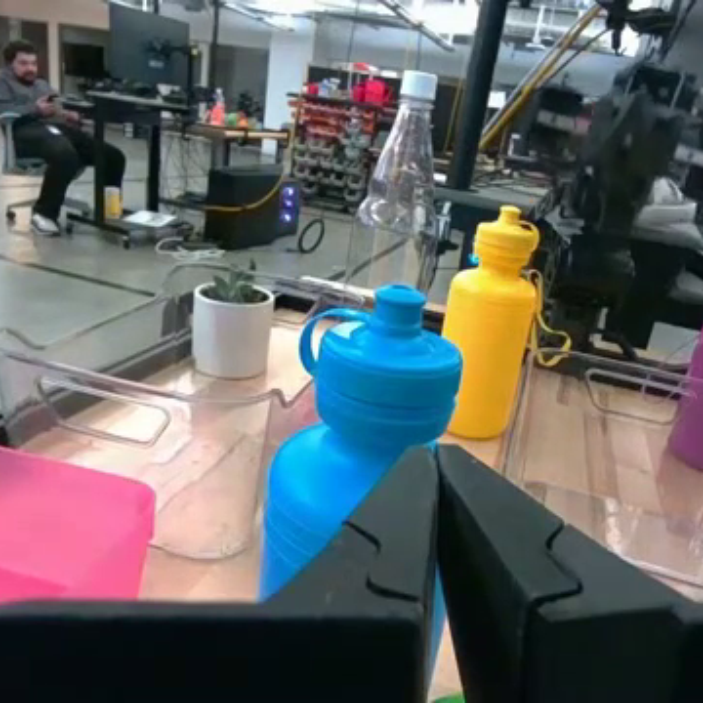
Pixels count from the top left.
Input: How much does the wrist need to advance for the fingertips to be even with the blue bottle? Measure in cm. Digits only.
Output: 7.6
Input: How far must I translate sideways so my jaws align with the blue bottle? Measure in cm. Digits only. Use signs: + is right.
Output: -0.9
